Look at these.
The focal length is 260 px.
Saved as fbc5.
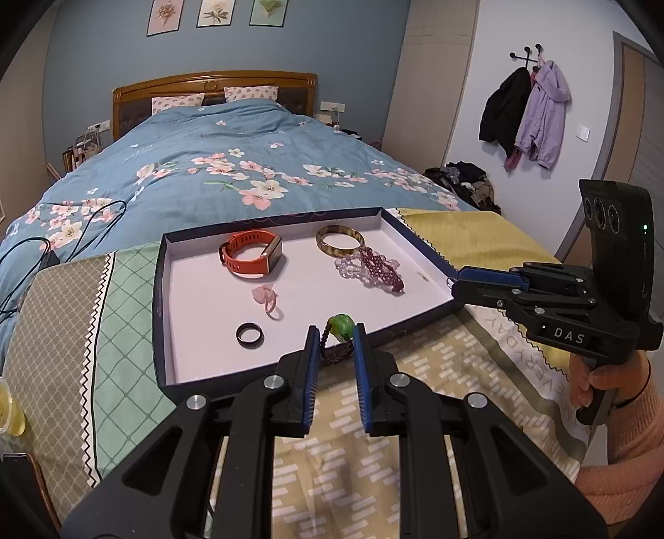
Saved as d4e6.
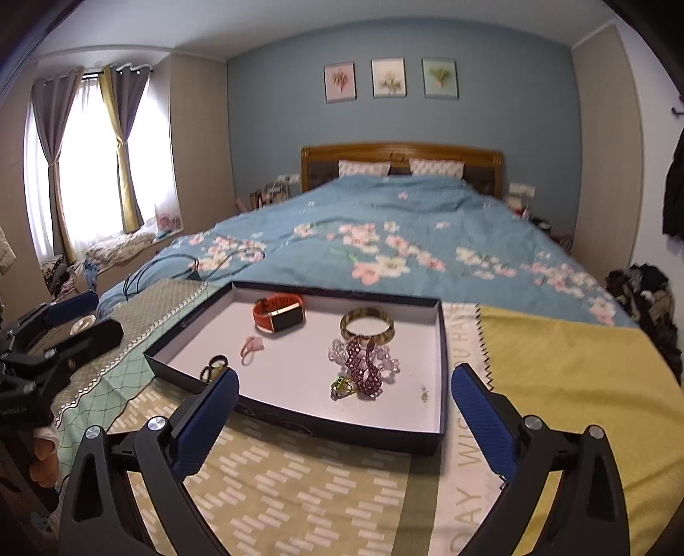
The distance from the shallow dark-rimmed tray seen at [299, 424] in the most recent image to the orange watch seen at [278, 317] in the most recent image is 6 inches.
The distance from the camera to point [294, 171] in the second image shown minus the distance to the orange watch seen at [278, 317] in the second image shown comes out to 82 inches.
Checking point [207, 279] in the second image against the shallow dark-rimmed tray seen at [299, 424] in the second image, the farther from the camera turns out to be point [207, 279] in the second image.
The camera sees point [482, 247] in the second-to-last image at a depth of 15 inches.
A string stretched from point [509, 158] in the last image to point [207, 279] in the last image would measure 93 inches.
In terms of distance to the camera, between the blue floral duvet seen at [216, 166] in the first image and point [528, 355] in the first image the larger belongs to the blue floral duvet seen at [216, 166] in the first image.
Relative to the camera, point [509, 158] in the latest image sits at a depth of 66 inches.
